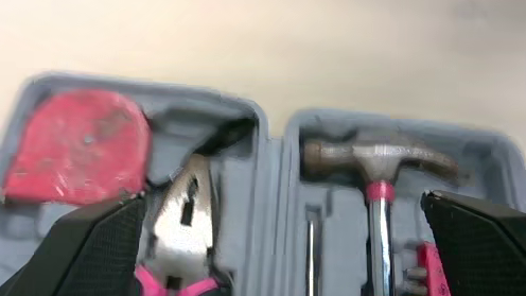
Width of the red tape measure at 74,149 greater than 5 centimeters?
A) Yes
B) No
A)
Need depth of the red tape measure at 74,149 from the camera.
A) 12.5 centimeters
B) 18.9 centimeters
B)
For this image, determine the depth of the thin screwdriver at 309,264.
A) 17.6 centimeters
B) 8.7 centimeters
A)
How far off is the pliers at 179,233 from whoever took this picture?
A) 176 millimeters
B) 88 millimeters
A)
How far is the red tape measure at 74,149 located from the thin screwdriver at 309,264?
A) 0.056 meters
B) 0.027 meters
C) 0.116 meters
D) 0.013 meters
C)
